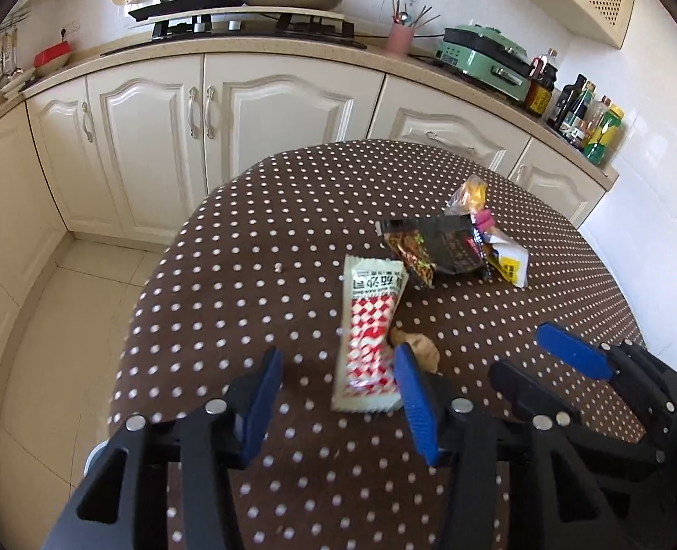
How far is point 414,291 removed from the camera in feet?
0.573

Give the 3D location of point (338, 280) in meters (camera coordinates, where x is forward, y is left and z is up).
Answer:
(0.166, 0.000, -0.003)

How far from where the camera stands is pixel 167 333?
0.401 ft

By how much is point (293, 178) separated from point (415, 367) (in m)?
0.185

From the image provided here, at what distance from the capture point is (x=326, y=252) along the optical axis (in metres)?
0.177

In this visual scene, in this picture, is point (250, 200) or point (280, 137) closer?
point (250, 200)

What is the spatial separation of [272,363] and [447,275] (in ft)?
0.469

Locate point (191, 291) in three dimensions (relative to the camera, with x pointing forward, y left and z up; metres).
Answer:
(0.140, 0.080, -0.009)

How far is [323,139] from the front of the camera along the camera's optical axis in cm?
62.2

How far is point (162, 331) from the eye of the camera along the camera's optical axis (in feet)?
0.401

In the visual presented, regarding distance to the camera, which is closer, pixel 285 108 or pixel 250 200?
pixel 250 200

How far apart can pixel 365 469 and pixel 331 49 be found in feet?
2.114

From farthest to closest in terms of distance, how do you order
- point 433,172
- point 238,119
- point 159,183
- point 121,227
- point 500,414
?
1. point 121,227
2. point 159,183
3. point 238,119
4. point 433,172
5. point 500,414

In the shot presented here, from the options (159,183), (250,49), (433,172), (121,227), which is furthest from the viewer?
(121,227)

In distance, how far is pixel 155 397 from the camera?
0.101 meters

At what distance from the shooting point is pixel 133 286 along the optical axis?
86.5 cm

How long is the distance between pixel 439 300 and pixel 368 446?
103mm

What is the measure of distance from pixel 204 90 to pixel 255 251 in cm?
60.3

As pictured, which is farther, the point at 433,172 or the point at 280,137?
the point at 280,137

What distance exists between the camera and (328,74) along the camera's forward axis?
0.493m

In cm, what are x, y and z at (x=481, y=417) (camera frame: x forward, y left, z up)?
(6.4, -4.0, -4.0)

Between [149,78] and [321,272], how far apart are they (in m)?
0.729

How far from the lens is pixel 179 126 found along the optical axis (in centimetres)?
57.3
